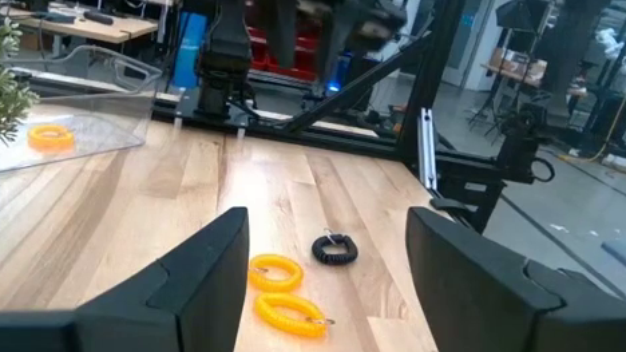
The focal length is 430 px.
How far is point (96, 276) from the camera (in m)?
0.354
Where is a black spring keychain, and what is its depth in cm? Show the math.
Pixel: (333, 238)
Edges: (313, 242), (356, 257)
Size in pixels = √((356 − 313)² + (257 − 242)²) = 46 px
Real size ≈ 4.8 cm
Distance = focal length × real size ÷ size in pixels = 430 × 4.8 ÷ 46 = 44.9 cm
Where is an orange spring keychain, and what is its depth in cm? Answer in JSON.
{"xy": [265, 261], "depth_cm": 42.2}
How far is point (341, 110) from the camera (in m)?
0.921
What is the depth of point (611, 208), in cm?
388.1
